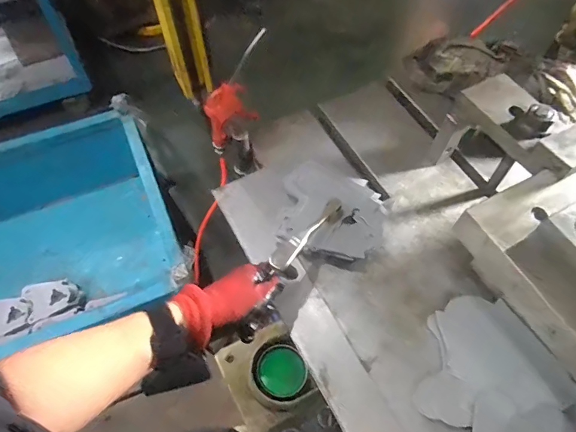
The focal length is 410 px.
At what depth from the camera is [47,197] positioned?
5.221 feet

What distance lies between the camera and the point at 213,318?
1.405 feet

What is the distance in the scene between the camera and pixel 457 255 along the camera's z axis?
59.3 centimetres

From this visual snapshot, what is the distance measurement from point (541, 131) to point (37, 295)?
144.5 cm

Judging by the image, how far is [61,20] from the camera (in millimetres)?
1853

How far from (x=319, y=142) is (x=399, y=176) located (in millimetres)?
146

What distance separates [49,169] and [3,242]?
0.33 m

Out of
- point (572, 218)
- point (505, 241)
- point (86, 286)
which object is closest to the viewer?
point (572, 218)

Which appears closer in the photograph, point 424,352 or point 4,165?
point 424,352

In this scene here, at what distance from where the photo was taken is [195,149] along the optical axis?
1.94 meters

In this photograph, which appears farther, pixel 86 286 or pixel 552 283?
pixel 86 286

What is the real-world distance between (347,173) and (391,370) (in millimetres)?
302

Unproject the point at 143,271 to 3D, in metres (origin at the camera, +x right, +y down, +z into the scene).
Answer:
(-0.484, 0.187, 1.371)

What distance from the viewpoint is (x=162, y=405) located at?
4.272 feet

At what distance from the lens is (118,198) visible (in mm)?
1573

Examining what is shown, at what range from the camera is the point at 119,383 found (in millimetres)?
385

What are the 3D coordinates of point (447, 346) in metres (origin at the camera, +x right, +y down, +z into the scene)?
(0.206, 0.169, 0.529)

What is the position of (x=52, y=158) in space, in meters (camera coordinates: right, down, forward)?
(-0.856, -0.210, 1.491)

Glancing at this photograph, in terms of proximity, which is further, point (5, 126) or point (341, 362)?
point (5, 126)

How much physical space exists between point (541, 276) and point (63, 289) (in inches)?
53.99

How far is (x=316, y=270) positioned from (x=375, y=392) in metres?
0.18

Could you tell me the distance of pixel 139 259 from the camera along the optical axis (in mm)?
1417

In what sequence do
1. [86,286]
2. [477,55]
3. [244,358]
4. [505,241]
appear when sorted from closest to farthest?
1. [505,241]
2. [244,358]
3. [477,55]
4. [86,286]
